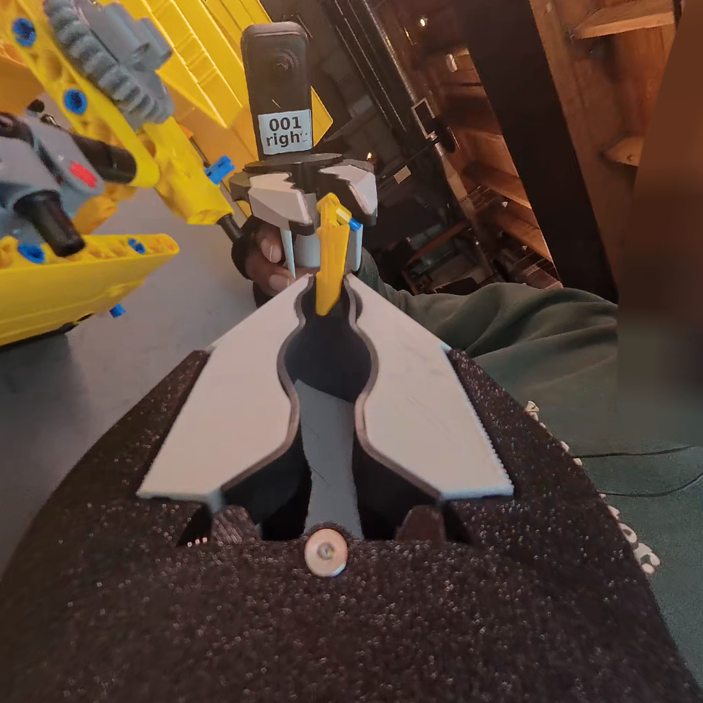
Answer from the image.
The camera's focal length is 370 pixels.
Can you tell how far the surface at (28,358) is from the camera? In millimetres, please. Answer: The depth is 134 mm.
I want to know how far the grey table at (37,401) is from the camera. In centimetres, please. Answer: The depth is 13.0 cm.
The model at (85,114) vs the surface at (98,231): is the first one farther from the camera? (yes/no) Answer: no
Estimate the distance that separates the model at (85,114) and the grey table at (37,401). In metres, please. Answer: My estimate is 0.105 m.
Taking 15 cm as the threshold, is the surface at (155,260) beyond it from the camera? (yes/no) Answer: no
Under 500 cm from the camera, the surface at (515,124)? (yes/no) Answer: yes
